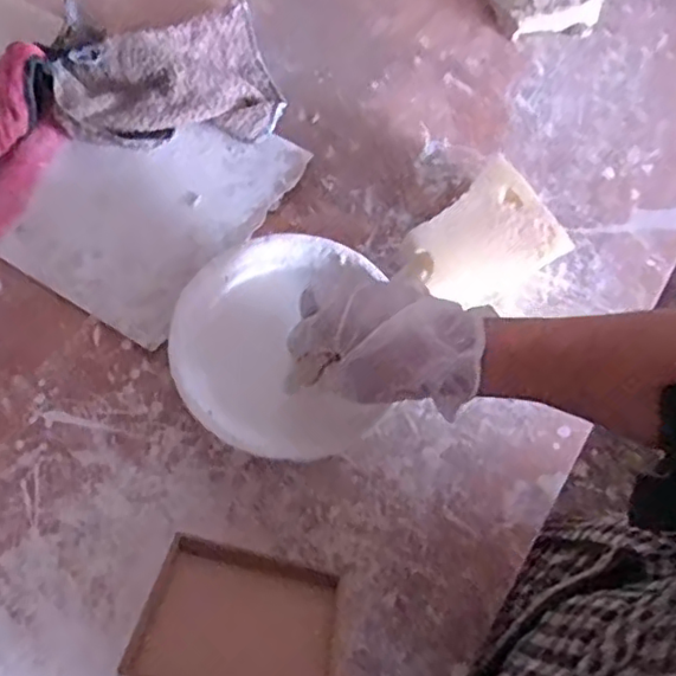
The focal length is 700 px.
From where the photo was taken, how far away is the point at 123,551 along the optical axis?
498mm

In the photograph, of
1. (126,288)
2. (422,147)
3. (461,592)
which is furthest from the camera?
(422,147)

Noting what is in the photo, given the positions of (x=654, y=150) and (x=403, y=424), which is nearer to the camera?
(x=403, y=424)

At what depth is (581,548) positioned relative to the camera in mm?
493

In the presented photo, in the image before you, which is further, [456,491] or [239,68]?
[239,68]

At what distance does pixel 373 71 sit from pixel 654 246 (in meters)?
0.302

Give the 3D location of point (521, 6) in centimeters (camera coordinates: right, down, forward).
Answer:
(16.7, -30.8, 69.2)

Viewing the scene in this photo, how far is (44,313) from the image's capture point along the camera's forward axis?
55.8 cm

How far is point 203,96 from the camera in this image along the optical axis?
0.615 m

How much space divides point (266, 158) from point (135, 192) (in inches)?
4.74

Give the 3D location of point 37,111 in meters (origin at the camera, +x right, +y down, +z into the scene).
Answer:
(-0.263, -0.196, 0.596)

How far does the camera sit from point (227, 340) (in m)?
0.529

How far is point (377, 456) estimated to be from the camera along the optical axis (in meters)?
0.541

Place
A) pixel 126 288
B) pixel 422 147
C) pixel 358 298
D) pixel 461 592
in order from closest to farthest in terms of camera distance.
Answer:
pixel 358 298
pixel 461 592
pixel 126 288
pixel 422 147

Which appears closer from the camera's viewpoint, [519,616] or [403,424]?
[519,616]

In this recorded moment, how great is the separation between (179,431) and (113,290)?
13.3 centimetres

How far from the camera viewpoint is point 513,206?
589mm

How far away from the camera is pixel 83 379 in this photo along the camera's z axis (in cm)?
54.2

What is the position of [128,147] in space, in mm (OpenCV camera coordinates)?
(-183, -164, 599)

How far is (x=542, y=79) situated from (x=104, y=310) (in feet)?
1.509

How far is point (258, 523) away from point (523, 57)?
50.6 cm

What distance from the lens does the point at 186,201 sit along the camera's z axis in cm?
60.7

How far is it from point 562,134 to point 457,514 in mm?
366
